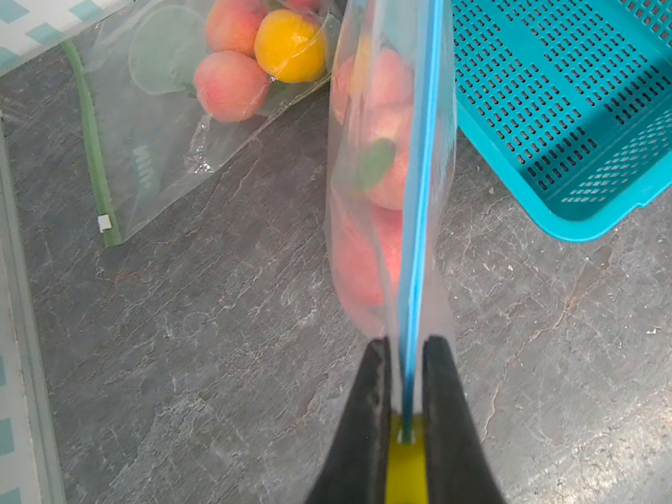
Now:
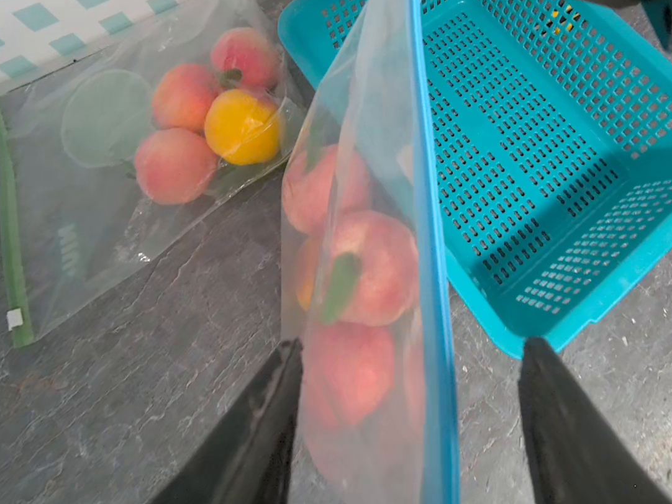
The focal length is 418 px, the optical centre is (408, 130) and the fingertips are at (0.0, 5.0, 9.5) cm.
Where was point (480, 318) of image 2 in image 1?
[523, 208]
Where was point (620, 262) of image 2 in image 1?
[668, 152]
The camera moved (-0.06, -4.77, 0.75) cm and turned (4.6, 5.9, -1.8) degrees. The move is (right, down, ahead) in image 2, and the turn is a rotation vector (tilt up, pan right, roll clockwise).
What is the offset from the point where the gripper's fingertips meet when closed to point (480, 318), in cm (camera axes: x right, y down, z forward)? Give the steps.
Match in image 1: (523, 208)
Lens distortion: small, but non-square pixels can throw off triangulation
Depth ≈ 28.8 cm
Right of the camera ≈ 5.0 cm
Down from the camera ≈ 12.2 cm
From the fingertips = (right, down, depth) − fingertips = (5.0, 12.2, 28.8) − (0.0, 5.0, 9.5) = (5.0, 7.2, 19.3) cm
Is that point where the fingertips would close? no
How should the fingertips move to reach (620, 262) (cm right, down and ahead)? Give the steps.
Match in image 1: (668, 152)
Lens distortion: small, but non-square pixels can throw off triangulation
Depth ≈ 30.2 cm
Right of the camera ≈ 15.4 cm
Down from the camera ≈ 9.0 cm
From the fingertips = (right, down, depth) − fingertips = (15.4, 9.0, 30.2) − (0.0, 5.0, 9.5) = (15.4, 4.0, 20.7) cm
Is that point where the fingertips would close? no
